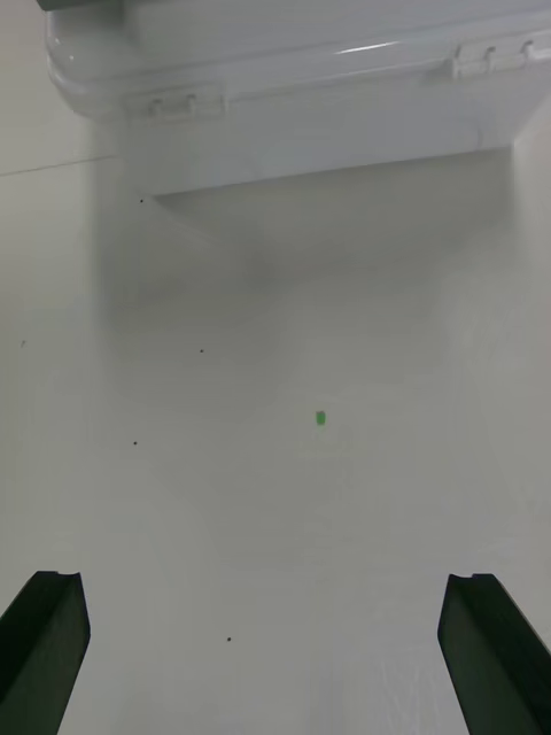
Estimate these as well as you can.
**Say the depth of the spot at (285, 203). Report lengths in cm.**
29.2cm.

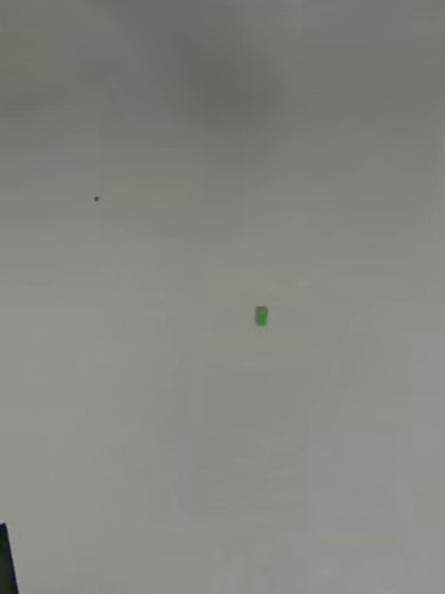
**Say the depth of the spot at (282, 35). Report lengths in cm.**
25.7cm.

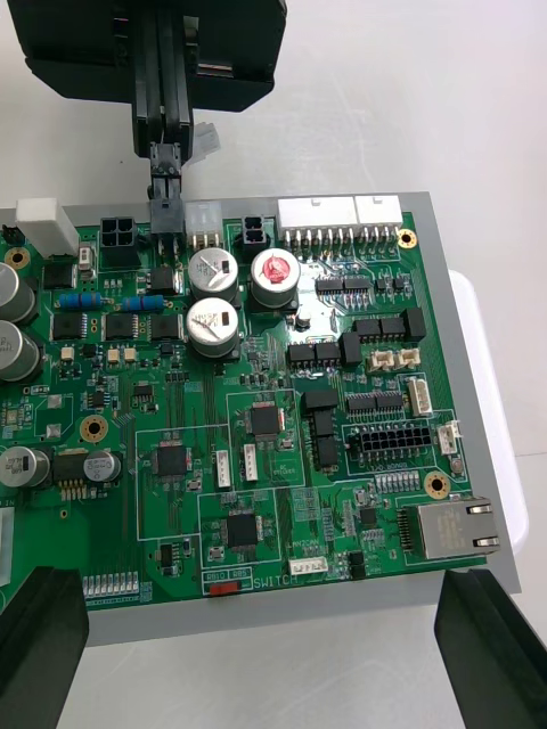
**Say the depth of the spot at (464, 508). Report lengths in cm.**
14.3cm.

